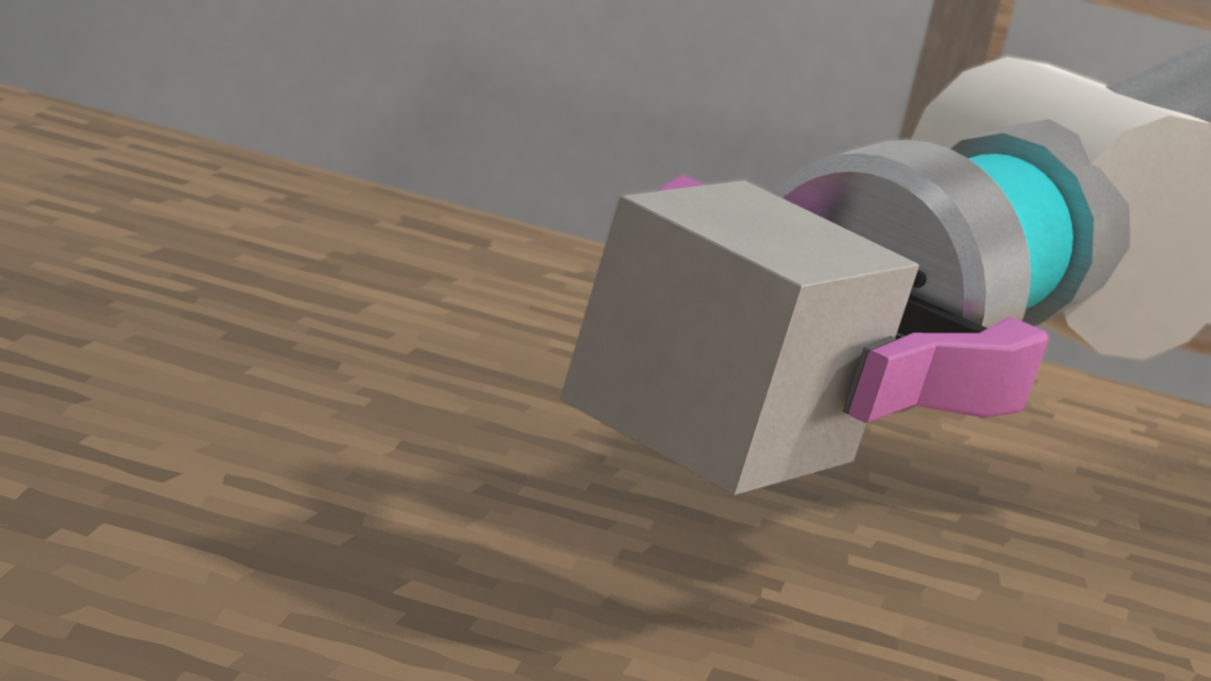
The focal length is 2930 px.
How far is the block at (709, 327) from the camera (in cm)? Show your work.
True span ≈ 7.1 cm
Endpoints: (592, 288), (853, 376)
Span in pixels = sqrt((853 - 592)^2 + (376 - 288)^2) = 275 px
Depth = focal length * true span / span in pixels = 2930 * 7.1 / 275 = 75.6 cm
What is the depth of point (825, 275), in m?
0.728
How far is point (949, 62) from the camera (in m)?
2.543
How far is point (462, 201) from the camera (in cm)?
437.4
